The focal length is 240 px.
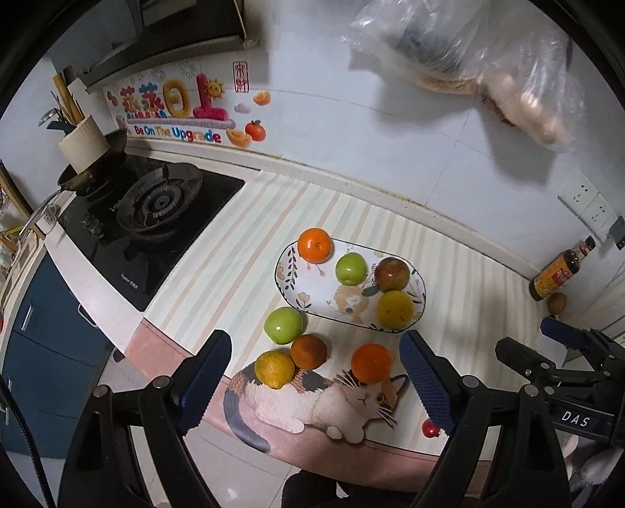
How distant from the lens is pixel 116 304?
377 millimetres

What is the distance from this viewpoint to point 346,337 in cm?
38.8

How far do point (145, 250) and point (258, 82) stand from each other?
0.447 m

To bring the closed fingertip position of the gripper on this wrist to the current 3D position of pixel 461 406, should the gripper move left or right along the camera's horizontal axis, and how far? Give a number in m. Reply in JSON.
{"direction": "right", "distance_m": 0.051}

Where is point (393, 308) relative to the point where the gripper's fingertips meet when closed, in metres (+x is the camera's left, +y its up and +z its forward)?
(-0.122, -0.032, 0.221)

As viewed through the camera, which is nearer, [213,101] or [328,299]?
[328,299]

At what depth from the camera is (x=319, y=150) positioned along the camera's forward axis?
501 mm

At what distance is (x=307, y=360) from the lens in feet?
1.055

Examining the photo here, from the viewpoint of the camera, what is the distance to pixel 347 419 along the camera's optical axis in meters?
0.316

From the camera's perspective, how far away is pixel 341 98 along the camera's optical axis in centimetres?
37.5

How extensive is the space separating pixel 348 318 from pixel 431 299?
0.594 feet

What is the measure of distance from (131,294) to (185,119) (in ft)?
1.696

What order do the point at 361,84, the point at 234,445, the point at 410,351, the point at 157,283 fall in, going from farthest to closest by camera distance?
the point at 234,445
the point at 157,283
the point at 361,84
the point at 410,351

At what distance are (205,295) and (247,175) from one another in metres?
0.342

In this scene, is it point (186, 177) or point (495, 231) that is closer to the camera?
point (495, 231)

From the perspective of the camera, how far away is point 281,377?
1.004 feet

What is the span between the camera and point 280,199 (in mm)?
545

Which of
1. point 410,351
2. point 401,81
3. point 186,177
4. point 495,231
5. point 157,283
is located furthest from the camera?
point 186,177

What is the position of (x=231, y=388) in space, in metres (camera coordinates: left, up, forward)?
(0.132, -0.195, 0.331)

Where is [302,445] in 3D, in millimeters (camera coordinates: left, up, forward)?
(19, -274, 291)

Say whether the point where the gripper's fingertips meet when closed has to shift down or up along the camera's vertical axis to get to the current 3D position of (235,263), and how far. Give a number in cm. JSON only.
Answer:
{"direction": "up", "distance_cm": 3.8}

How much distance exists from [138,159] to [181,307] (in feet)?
2.172

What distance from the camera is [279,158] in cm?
56.4

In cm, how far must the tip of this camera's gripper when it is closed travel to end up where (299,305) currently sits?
26.4

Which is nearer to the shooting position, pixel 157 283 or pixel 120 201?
pixel 157 283

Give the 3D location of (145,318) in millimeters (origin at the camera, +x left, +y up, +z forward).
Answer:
(328, -102, 373)

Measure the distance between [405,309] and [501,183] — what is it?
33.3 cm
